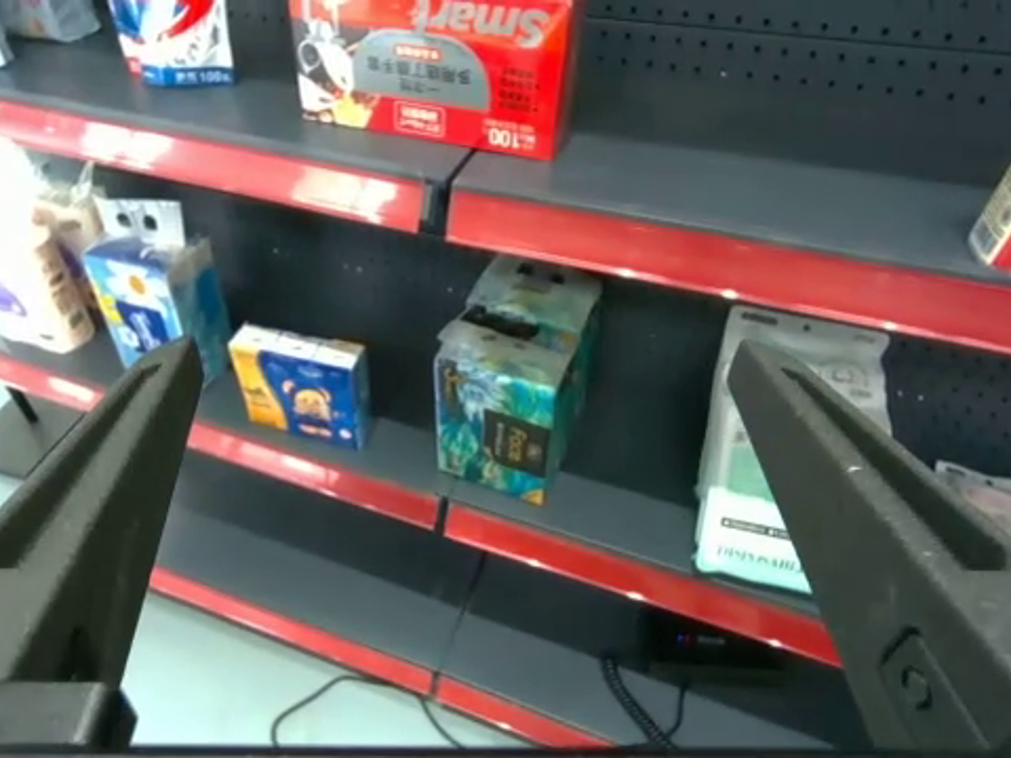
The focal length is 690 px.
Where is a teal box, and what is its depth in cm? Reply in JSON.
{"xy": [154, 281], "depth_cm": 80.7}
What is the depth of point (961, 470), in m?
0.792
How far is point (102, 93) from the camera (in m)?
0.653
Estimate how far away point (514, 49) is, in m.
0.518
